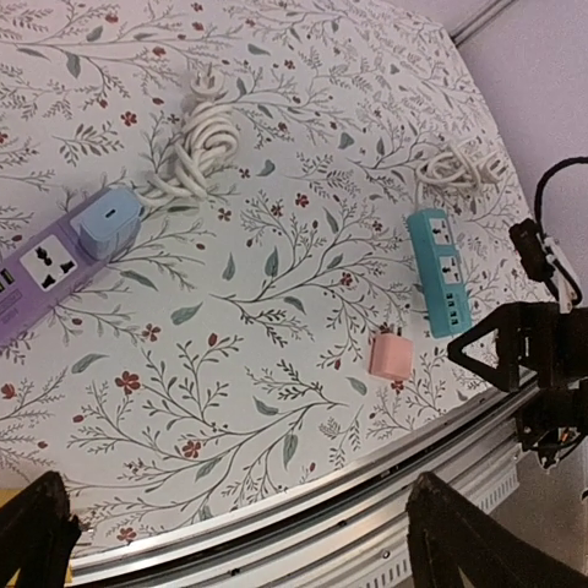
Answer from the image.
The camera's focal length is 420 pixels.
> From the camera, how far is the purple power strip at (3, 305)?
Approximately 10.7 inches.
> From the camera, how far is the pink plug?
Approximately 16.0 inches.
> Which side would I find the pink plug on relative to my fingers, left or right?
Right.
> What is the lateral distance, with direction, from the gripper tips to the purple power strip?
6.8 inches to the left.
